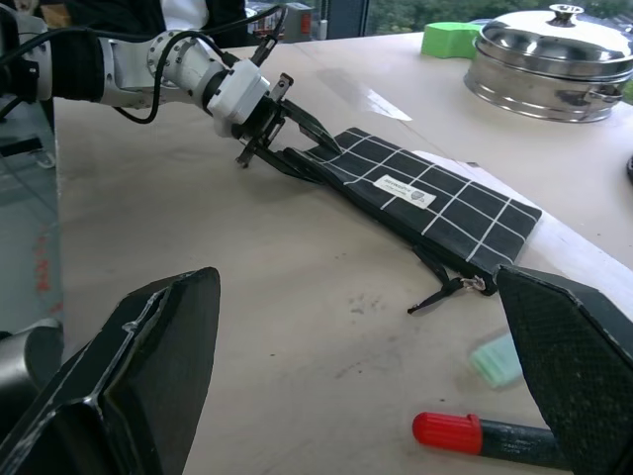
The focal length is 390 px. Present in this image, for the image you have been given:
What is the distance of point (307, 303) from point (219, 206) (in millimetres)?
128

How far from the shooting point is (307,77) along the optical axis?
584 mm

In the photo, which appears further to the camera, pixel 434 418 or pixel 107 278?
pixel 107 278

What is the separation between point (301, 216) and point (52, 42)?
0.25m

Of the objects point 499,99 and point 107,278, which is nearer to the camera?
point 107,278

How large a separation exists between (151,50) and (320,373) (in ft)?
1.05

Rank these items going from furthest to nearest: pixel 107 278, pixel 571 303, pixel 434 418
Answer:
pixel 107 278 → pixel 434 418 → pixel 571 303

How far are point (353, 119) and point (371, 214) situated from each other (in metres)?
0.19

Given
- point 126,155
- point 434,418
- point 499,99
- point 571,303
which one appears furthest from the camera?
point 499,99

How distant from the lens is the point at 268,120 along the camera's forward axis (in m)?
0.36

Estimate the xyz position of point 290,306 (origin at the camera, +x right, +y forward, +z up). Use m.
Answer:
(-0.014, 0.263, -0.046)

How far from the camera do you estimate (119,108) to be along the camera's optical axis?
424 mm

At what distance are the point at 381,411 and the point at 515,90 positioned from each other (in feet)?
1.63

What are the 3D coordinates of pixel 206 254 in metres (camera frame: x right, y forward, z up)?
(-0.080, 0.297, -0.013)

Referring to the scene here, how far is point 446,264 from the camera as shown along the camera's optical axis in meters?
0.30

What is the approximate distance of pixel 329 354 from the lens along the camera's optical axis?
23.7 cm

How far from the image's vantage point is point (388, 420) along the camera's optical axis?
0.21 metres

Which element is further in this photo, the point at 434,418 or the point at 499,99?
the point at 499,99

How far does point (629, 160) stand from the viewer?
435mm

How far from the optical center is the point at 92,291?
26.8 cm

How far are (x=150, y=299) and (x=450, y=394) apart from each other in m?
0.20

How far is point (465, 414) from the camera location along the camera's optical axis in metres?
0.21

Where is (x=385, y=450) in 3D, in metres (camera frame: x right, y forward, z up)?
(0.038, 0.197, -0.109)
